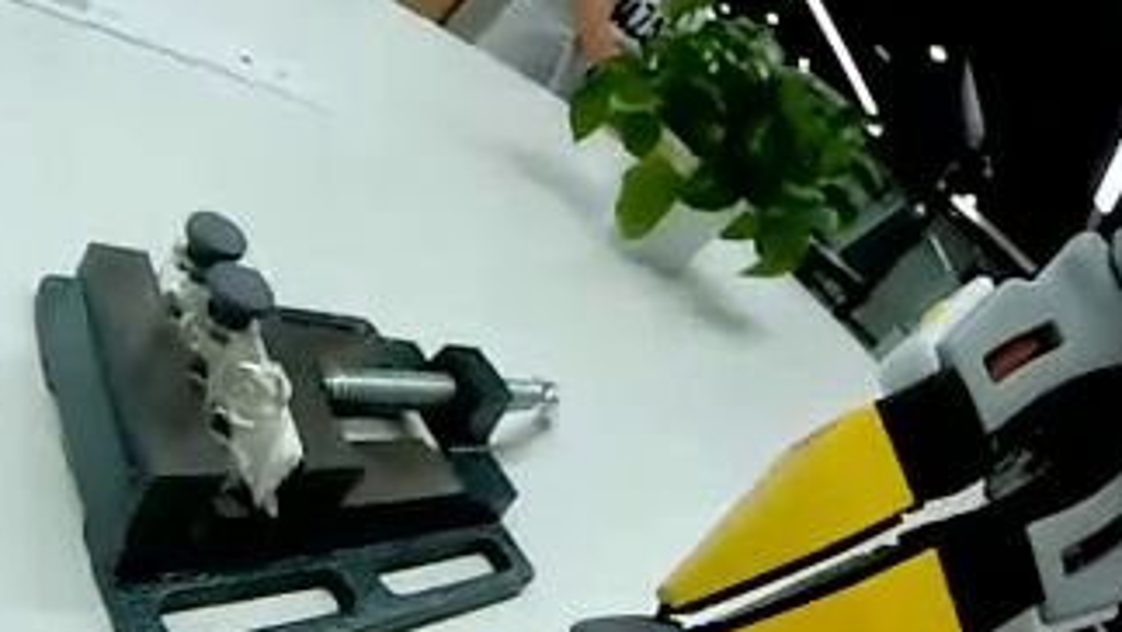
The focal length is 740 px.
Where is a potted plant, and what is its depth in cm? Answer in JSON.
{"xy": [745, 151], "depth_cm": 75.1}
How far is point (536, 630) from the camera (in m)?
0.248
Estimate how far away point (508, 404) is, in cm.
28.3
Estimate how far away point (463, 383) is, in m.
0.259
